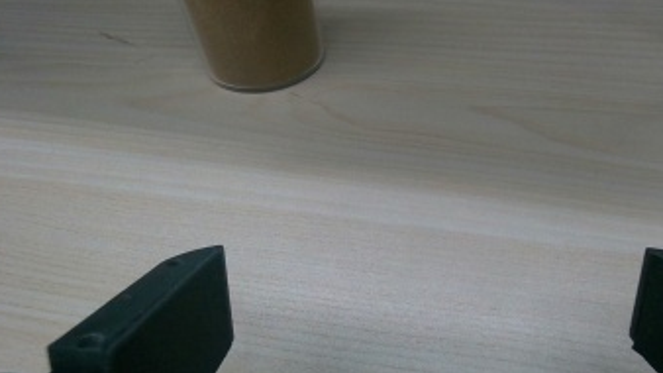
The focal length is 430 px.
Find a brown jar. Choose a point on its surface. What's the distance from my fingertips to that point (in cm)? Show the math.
Where the fingertips would meet: pixel (423, 256), depth ≈ 11.2 cm
Brown jar: pixel (255, 30), depth ≈ 26.5 cm
Forward = object depth - fingertip depth = 26.5 - 11.2 = 15.3 cm
Right of the fingertips ≈ -9.2 cm
Down from the fingertips ≈ -13.2 cm
Total distance = sqrt(forward^2 + right^2 + down^2) = sqrt(15.3^2 + (-9.2)^2 + (-13.2)^2) = 22.2 cm
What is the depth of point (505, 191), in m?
0.230
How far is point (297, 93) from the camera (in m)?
0.295
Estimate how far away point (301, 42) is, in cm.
28.7
